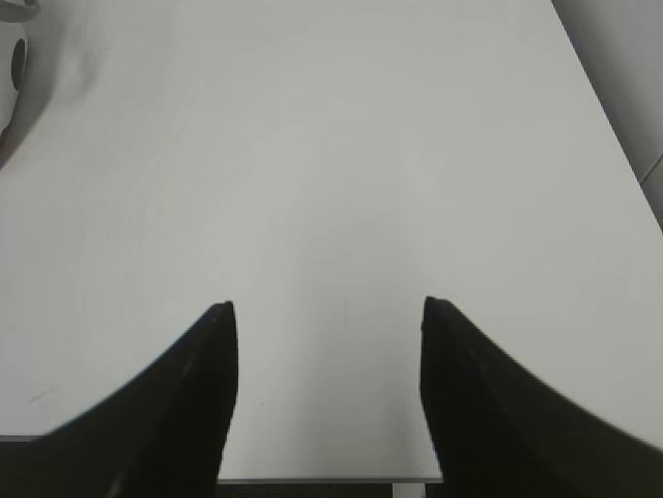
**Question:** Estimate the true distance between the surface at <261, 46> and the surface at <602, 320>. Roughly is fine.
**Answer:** 42 centimetres

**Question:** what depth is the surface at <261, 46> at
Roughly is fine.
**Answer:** 55 centimetres

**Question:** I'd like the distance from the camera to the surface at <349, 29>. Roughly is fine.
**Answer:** 57 centimetres

